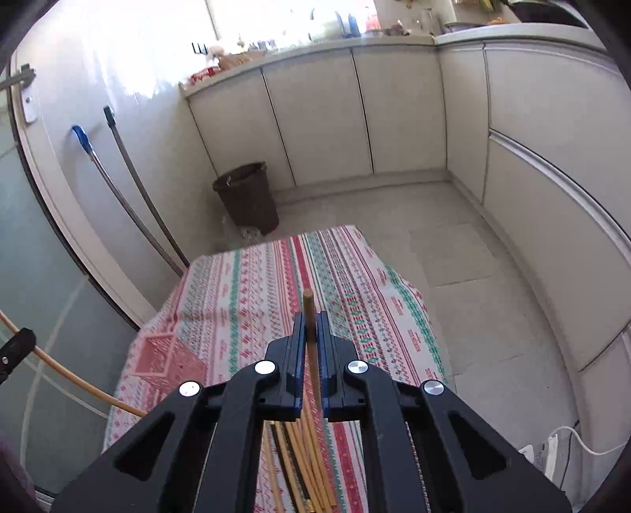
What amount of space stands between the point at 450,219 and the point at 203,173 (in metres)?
1.172

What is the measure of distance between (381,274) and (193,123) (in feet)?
3.767

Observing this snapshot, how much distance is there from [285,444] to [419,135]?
1253mm

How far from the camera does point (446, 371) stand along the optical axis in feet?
1.634

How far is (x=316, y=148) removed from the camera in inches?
42.75

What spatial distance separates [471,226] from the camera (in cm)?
85.1

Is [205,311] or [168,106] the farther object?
[168,106]

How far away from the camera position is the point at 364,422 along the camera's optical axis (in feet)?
0.204

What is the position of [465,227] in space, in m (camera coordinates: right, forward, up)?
(0.641, 0.858, 0.140)

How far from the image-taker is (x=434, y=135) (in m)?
0.967

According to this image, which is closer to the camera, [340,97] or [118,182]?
[118,182]

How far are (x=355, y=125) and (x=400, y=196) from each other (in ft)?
1.360

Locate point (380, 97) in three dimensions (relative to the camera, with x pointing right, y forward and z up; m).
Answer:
(0.310, 0.882, 0.733)

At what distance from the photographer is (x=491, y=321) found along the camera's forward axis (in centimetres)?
54.4

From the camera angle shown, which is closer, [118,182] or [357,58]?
[118,182]

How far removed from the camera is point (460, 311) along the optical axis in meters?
0.608

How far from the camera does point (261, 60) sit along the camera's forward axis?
2.558ft
